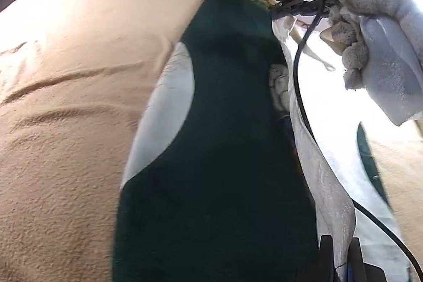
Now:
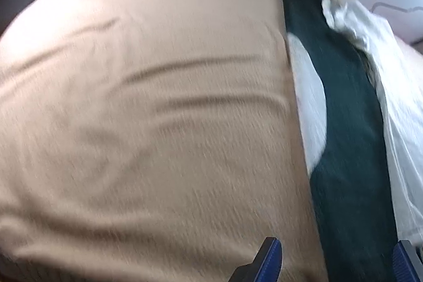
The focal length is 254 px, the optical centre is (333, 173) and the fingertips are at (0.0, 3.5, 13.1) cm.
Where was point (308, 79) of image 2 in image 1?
[173, 85]
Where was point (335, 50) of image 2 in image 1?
[237, 57]
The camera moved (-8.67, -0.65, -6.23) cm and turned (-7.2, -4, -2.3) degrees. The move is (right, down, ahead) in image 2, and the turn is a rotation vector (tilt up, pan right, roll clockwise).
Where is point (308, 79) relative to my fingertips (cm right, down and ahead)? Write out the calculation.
In image 1: (173, 85)
Lens distortion: too large to triangulate
Depth by eye ≈ 22.5 cm
Right of the camera ≈ -2.3 cm
Down from the camera ≈ -8.8 cm
Offset = (right, down, depth) - fingertips = (-2.3, -8.8, 22.5) - (0.0, 3.5, 13.1) = (-2.3, -12.3, 9.4) cm
If I closed now, would that point be between the fingertips? no
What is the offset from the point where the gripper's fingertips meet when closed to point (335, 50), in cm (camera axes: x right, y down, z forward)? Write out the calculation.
In image 1: (237, 57)
Lens distortion: too large to triangulate
Depth by eye ≈ 29.0 cm
Right of the camera ≈ 0.2 cm
Down from the camera ≈ -15.2 cm
Offset = (right, down, depth) - fingertips = (0.2, -15.2, 29.0) - (0.0, 3.5, 13.1) = (0.2, -18.7, 15.9) cm
If I closed now, would that point be between the fingertips? no
